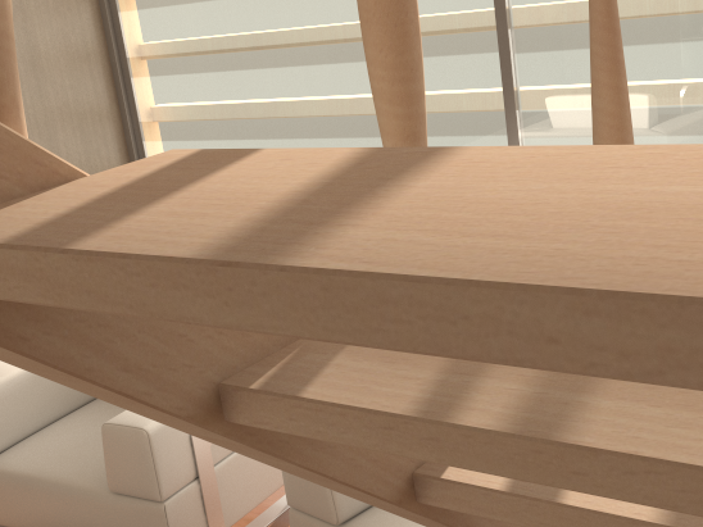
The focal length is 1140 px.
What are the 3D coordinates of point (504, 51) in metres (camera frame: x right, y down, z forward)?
(0.57, -0.79, 4.29)

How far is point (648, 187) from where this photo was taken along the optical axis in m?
0.47

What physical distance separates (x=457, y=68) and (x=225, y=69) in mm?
1242

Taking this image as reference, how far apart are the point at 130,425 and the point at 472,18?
2286 mm

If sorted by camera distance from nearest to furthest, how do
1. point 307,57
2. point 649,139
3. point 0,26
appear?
point 0,26, point 649,139, point 307,57

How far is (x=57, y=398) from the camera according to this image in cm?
343

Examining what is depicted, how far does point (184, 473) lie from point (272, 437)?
2.10 meters

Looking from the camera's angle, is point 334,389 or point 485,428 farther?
point 334,389

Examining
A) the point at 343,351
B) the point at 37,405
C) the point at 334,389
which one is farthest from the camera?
the point at 37,405

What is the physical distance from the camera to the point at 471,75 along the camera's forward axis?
4.44 metres

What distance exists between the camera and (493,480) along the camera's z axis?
97 cm

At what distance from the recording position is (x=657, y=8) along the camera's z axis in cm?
390

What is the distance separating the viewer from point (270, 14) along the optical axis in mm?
4953

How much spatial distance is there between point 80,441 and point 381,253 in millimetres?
2927

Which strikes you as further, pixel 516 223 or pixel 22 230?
pixel 22 230

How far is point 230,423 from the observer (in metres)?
0.82

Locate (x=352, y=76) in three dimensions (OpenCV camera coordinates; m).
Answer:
(0.00, -0.78, 4.79)

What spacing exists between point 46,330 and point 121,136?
5.16 meters

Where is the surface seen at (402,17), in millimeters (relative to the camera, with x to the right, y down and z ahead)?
(43, -211, 981)

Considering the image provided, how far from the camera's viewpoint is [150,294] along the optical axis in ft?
1.59

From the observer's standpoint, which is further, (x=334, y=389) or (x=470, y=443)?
(x=334, y=389)

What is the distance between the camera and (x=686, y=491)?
60 cm

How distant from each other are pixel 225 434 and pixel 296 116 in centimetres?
429
